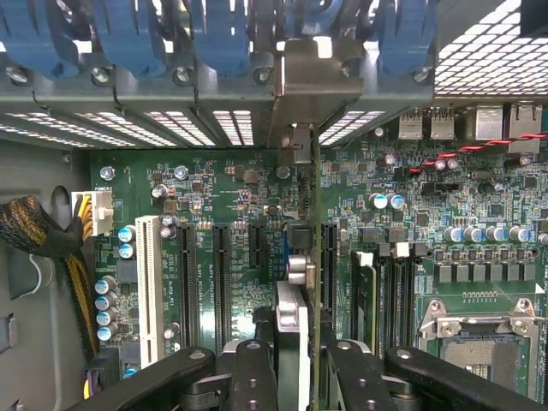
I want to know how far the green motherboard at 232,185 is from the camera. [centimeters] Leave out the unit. 19.5
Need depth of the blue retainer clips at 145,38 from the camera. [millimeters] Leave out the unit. 72
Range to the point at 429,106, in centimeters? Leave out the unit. 17.8
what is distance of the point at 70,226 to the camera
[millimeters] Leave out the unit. 149
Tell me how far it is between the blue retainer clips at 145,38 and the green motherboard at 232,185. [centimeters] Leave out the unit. 12.6
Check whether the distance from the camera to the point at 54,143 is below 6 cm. no
